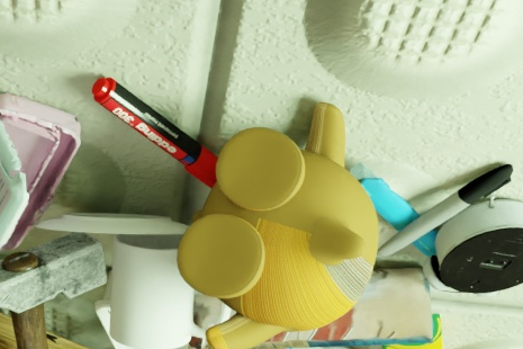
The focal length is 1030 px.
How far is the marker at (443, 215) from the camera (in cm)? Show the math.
Opposite edges: (377, 252), (512, 168)
True span across the view ≈ 13.1 cm
Span in the image = √((512 - 377)² + (252 - 168)²) = 159 px
Distance = focal length · true span / span in the image = 1030 · 13.1 / 159 = 84.9 cm
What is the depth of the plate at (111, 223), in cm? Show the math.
Opposite edges: (39, 222), (186, 226)
True span across the view ≈ 12.4 cm
Span in the image = √((186 - 39)² + (226 - 222)²) = 147 px
Distance = focal length · true span / span in the image = 1030 · 12.4 / 147 = 86.9 cm
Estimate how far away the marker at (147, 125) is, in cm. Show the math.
Opposite edges: (93, 84), (216, 175)
True span across the view ≈ 11.8 cm
Span in the image = √((216 - 93)² + (175 - 84)²) = 153 px
Distance = focal length · true span / span in the image = 1030 · 11.8 / 153 = 79.4 cm
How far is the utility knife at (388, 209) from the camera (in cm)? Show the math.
Opposite edges: (350, 169), (435, 248)
True span across the view ≈ 9.8 cm
Span in the image = √((435 - 350)² + (248 - 169)²) = 116 px
Distance = focal length · true span / span in the image = 1030 · 9.8 / 116 = 87.0 cm
